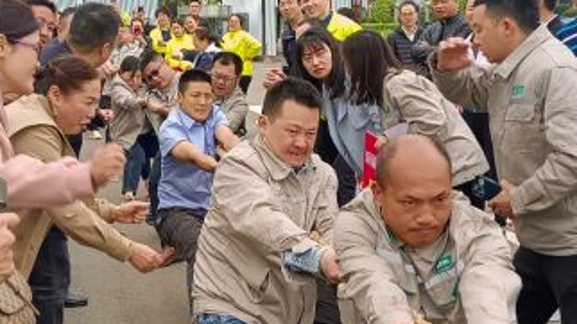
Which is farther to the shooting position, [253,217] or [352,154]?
[352,154]

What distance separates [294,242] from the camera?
10.2ft

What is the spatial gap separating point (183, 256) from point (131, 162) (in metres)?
3.92

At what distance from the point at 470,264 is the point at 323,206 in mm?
1154

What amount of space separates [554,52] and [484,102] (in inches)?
23.9

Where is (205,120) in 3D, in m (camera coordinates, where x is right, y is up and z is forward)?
(-0.54, 0.27, 5.94)

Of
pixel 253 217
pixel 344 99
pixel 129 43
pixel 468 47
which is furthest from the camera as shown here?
pixel 129 43

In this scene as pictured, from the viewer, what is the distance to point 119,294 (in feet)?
21.1

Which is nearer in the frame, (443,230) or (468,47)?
(443,230)

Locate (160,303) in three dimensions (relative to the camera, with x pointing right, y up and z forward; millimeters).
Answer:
(-880, -972, 6201)

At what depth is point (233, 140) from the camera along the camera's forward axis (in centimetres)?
590

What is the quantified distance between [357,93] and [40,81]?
65.3 inches

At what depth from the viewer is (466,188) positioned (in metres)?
4.72

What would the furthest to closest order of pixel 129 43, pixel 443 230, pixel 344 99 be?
pixel 129 43 > pixel 344 99 > pixel 443 230

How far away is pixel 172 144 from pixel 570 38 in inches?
98.3

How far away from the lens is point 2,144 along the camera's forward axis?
8.11 ft

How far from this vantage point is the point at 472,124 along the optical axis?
7494 mm

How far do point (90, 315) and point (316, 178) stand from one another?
9.10 feet

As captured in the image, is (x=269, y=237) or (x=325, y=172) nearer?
(x=269, y=237)

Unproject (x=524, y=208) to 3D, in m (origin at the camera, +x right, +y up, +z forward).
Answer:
(0.90, -0.18, 3.49)

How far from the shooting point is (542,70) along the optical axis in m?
3.53

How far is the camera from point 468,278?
8.60 ft

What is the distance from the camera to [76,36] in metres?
4.97
